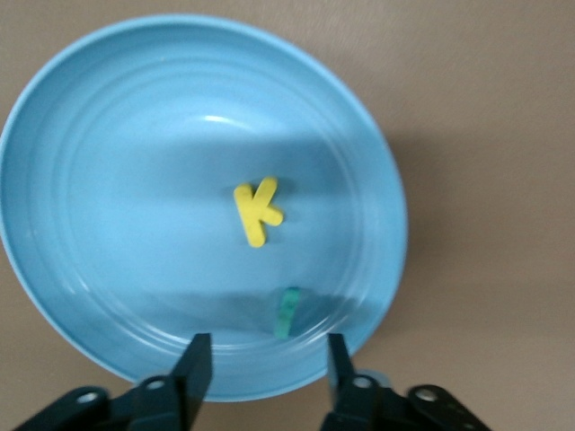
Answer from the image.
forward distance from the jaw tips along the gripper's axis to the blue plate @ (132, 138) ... 1.9 cm
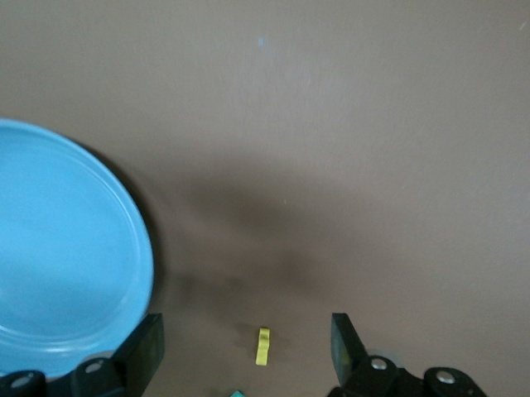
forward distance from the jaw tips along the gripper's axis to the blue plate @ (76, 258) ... 9.2 cm
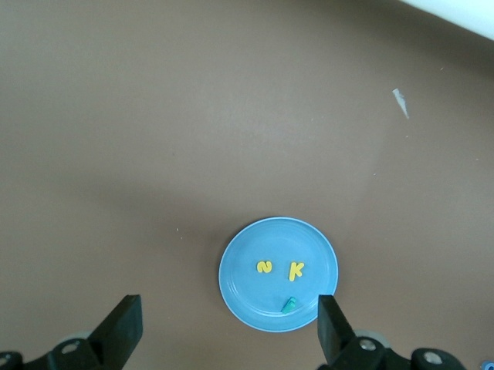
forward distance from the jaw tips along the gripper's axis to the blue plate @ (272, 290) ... 34.0 cm
